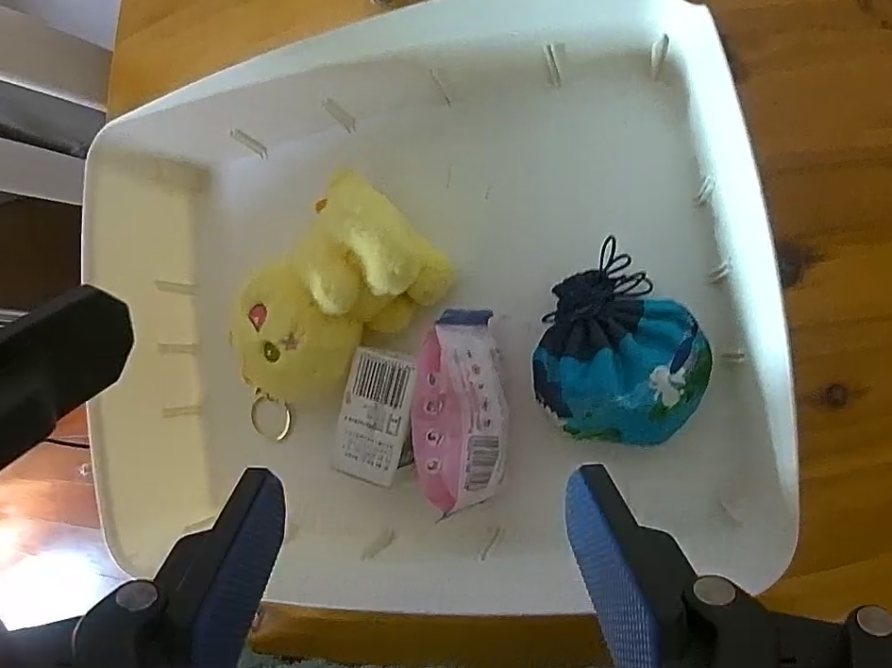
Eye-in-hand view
Quick one: tapping the blue drawstring pouch to move it farther from the yellow plush chick. right or left side, as seen in the image?
Answer: left
Which side of the pink packet near column 462, row 408 needs a block so the blue drawstring pouch can't slide sideways into it, left or right, from the camera's view?
Answer: right
For a loop over y counting down from height-1 in top-left-origin pixel coordinates, which is reached first, the pink packet near column 462, row 408 or the yellow plush chick?
Answer: the pink packet
From the camera's perspective, is 'to the right of the yellow plush chick' a wrong description of where the pink packet near column 462, row 408 is?
Answer: no
Picture a shutter sliding up over the image from the bottom. Which gets covered first: the pink packet near column 462, row 408 or the yellow plush chick?
Answer: the pink packet
